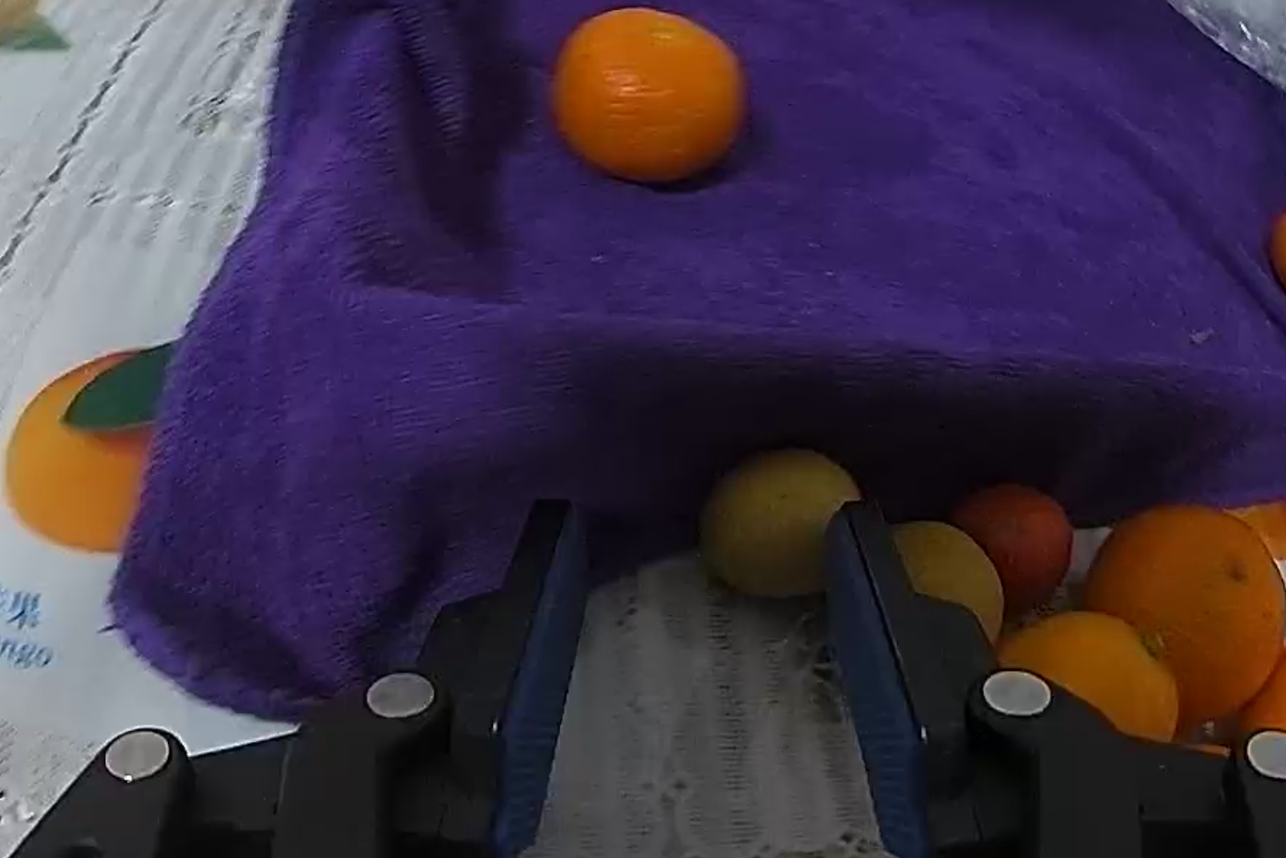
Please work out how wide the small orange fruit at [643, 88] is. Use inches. 1.6 inches wide.
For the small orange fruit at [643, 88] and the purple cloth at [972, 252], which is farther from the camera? The purple cloth is deeper.
